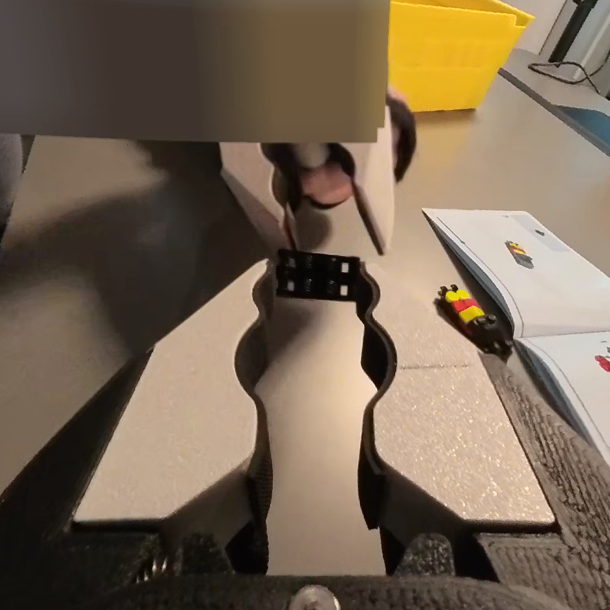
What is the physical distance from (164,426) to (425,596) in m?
0.049

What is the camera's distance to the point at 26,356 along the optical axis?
19.4cm

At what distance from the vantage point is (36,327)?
20.5 cm

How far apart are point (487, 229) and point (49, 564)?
335 millimetres

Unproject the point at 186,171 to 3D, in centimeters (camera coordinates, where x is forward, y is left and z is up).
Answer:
(31.9, 8.2, 9.5)

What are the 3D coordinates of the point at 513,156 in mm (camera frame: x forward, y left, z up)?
(452, -218, 153)

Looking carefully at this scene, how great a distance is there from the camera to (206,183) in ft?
1.026

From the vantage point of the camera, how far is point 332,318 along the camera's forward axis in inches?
9.54

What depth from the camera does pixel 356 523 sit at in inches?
6.61

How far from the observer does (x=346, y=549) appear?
16.1 centimetres

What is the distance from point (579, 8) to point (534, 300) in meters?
0.792

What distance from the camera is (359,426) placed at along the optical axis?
7.81 inches

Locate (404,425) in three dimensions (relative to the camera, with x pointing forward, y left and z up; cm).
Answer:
(7.8, -1.8, -2.1)

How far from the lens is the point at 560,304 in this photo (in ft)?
0.890

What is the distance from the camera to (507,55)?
479 mm
